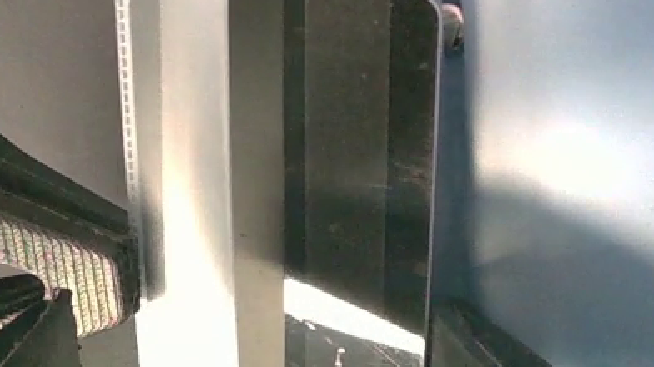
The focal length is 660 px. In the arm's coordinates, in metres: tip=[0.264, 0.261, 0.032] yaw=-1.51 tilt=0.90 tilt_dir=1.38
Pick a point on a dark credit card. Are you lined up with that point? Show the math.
Dark credit card: pixel (349, 189)
Spot straight below the gripper: (300, 309)
Offset right in the image ≈ 0.006 m
Offset up in the image ≈ 0.021 m
Image right, in the arm's axes = (cos(yaw), sin(yaw)) = (cos(-1.51), sin(-1.51)) = (0.061, -0.998)
Image up, in the arm's axes = (-sin(yaw), cos(yaw)) = (0.998, 0.061)
Move = offset right · image right + offset up · image up = 0.006 · (0.061, -0.998) + 0.021 · (0.998, 0.061) = (0.021, -0.005) m
Target = tip + move = (0.264, 0.261) + (0.021, -0.005) = (0.285, 0.256) m
Length of the move = √(0.021² + (-0.005)²) = 0.022 m
Lined up (within 0.02 m)? 0.022 ≥ 0.02, so no
